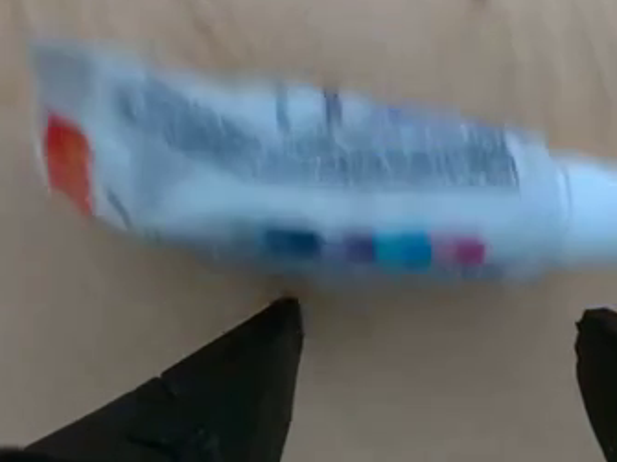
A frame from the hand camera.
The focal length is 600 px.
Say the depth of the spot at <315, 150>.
9.4 cm
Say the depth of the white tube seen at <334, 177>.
9.4 cm
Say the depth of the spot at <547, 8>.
10.0 cm
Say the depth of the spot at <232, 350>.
8.5 cm
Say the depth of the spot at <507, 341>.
11.5 cm
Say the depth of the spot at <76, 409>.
10.9 cm
